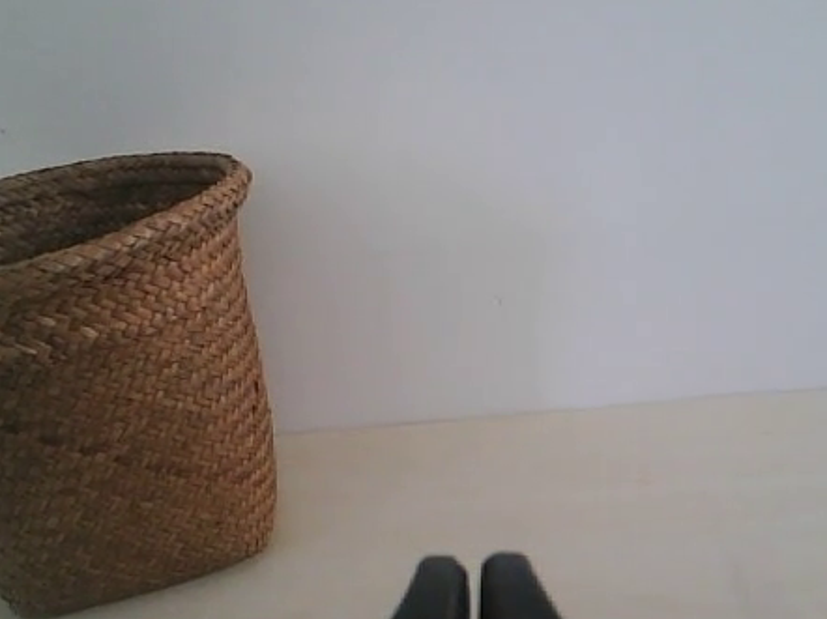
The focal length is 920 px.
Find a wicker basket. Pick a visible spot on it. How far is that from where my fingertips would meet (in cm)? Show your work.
Where the fingertips would meet: pixel (479, 618), depth ≈ 12.0 cm
Wicker basket: pixel (85, 384), depth ≈ 50.4 cm
Forward = object depth - fingertip depth = 50.4 - 12.0 = 38.4 cm
Right of the fingertips ≈ -21.6 cm
Down from the fingertips ≈ -2.6 cm
Distance = √(forward² + right² + down²) = √(38.4² + (-21.6)² + (-2.6)²) = 44.1 cm
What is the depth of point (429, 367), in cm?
74.6
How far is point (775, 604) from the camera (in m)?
0.526
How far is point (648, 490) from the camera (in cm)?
64.2
